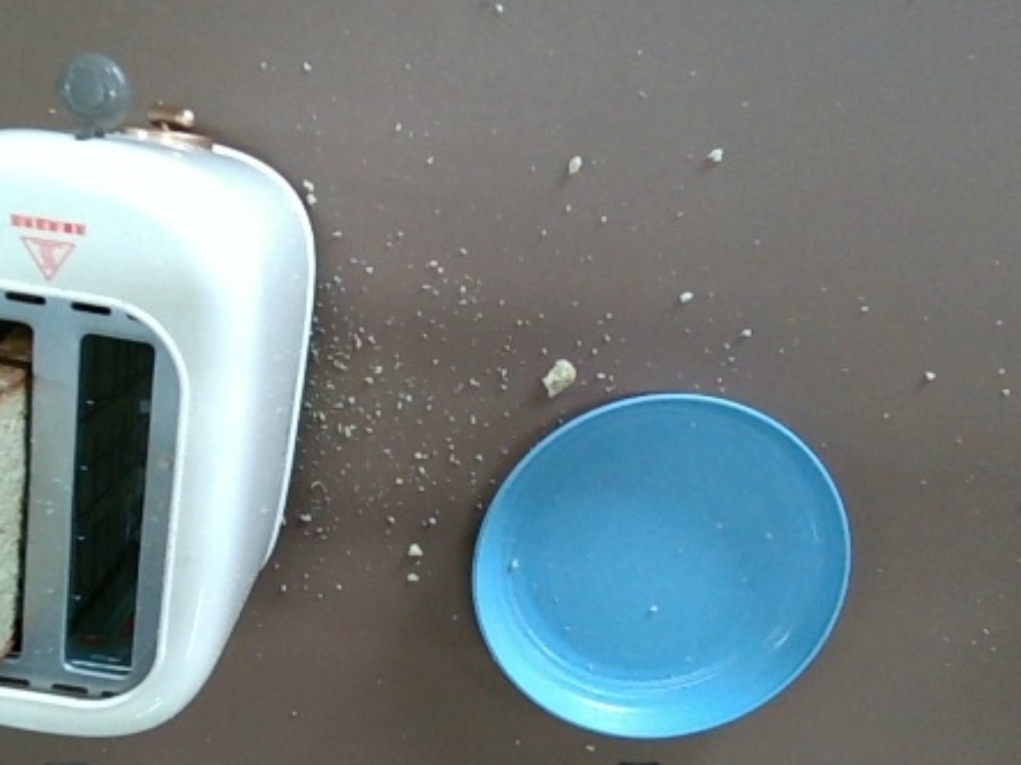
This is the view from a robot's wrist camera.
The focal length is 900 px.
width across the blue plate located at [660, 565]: 0.197 metres
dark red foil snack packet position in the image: No dark red foil snack packet visible
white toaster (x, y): [233, 344]
